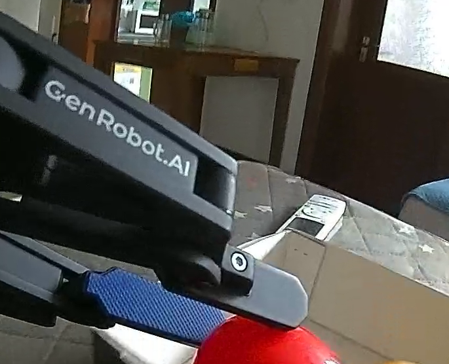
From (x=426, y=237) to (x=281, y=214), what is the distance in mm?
190

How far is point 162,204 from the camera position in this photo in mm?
98

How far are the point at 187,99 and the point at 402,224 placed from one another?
8.283 feet

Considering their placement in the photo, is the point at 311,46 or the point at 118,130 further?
the point at 311,46

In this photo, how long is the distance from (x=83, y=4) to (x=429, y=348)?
14.945 ft

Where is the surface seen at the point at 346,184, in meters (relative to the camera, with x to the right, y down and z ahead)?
(0.648, 0.004, 2.545)

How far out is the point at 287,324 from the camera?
5.27 inches

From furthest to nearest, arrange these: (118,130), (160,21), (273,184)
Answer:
(160,21) → (273,184) → (118,130)

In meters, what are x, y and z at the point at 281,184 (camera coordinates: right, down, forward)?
(0.084, 0.003, 0.718)

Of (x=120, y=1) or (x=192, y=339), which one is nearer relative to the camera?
(x=192, y=339)

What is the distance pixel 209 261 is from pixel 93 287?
5.3cm

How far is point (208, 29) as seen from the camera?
2.825 meters

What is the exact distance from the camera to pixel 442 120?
2.151 meters

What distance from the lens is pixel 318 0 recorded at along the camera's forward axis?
240.4 cm

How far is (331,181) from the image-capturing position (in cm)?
259.7

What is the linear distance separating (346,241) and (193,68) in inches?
71.51

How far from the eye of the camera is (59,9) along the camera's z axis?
441.5 centimetres

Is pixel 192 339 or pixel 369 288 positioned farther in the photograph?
pixel 369 288

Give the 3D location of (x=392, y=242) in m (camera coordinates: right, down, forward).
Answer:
(0.200, 0.069, 0.557)

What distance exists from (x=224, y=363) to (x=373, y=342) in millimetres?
244

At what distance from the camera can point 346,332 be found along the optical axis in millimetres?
347

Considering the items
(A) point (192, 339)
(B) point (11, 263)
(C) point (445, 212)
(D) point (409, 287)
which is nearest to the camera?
(B) point (11, 263)

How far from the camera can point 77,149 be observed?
0.085 metres
